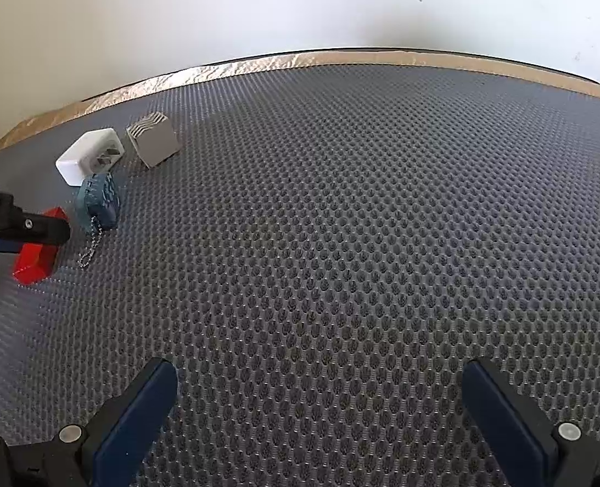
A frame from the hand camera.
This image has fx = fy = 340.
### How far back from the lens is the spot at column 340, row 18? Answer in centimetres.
34.2

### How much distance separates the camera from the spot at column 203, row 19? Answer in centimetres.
37.2

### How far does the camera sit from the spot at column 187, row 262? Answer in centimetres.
19.9

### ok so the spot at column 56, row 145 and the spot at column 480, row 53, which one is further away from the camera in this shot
spot at column 56, row 145

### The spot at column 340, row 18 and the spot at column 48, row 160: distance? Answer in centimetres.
41.9

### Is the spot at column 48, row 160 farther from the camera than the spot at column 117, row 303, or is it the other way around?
spot at column 48, row 160

